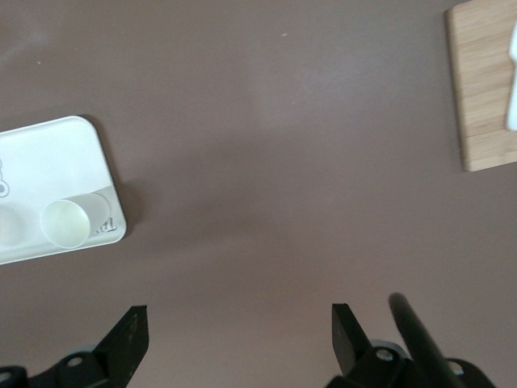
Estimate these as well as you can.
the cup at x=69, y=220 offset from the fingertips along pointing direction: 310 millimetres.
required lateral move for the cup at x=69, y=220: Left.
